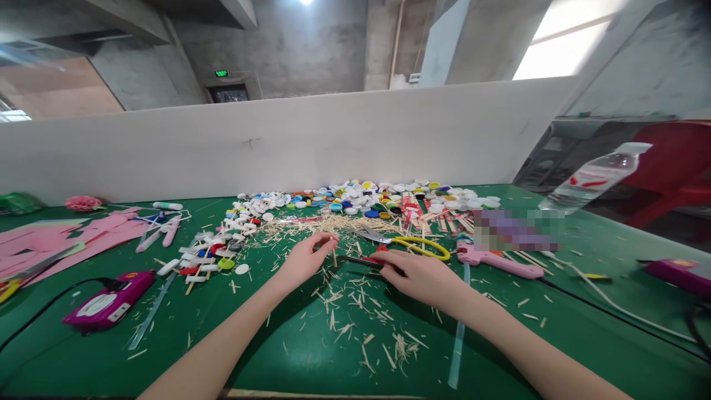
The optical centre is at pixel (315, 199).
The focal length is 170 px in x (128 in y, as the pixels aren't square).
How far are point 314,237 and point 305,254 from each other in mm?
40

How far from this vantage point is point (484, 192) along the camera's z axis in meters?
0.62

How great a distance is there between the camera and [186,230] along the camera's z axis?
51.8cm

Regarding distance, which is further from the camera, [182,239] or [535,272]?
[182,239]

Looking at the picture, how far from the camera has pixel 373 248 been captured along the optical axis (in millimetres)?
388

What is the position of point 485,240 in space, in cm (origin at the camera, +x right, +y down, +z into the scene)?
(63.3, 20.1, 65.0)

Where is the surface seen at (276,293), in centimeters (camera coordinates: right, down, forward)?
(-5.4, 17.2, 24.2)

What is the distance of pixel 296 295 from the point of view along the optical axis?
0.29 metres

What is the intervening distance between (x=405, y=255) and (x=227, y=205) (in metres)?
0.62

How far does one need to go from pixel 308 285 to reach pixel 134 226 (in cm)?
60.8

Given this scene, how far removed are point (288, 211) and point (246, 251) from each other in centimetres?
21.1

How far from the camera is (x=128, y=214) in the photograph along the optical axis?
60.8 centimetres

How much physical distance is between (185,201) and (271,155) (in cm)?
44.2

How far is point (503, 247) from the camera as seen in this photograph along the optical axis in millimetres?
589

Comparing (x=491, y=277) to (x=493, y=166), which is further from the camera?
(x=493, y=166)

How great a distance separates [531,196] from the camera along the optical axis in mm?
565

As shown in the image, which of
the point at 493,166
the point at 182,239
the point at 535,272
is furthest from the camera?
the point at 493,166

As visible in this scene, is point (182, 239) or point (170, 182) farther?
point (170, 182)

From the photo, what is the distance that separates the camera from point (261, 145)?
569 millimetres

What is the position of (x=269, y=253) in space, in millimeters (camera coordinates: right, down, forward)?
(-104, 160, 395)

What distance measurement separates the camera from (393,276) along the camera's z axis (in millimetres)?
250

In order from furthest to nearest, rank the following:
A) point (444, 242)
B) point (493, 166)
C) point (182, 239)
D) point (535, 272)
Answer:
point (493, 166) > point (182, 239) > point (444, 242) > point (535, 272)

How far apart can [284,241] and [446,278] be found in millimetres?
320
